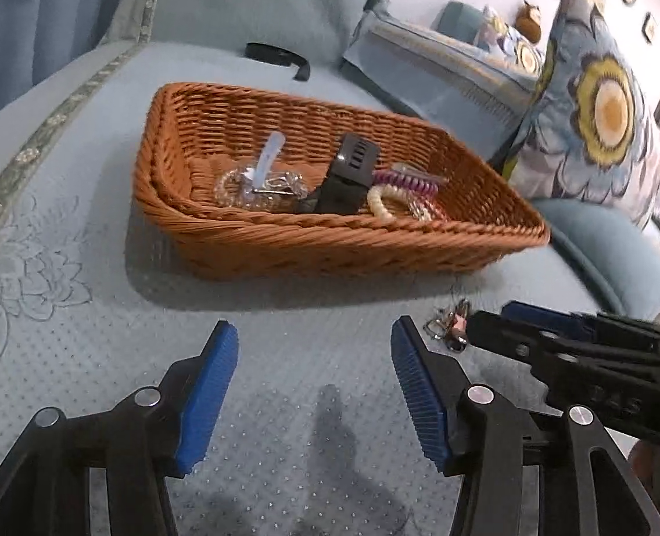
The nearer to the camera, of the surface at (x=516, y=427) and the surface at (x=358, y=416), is the surface at (x=516, y=427).
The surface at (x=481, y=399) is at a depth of 7.5 cm.
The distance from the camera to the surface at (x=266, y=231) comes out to 14.4 cm.
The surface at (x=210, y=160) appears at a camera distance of 26.9 cm.
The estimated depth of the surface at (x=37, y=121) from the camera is 26.5 cm.
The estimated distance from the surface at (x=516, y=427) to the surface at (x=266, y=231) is 11.5 cm.
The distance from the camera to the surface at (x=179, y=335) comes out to 15.9 cm.
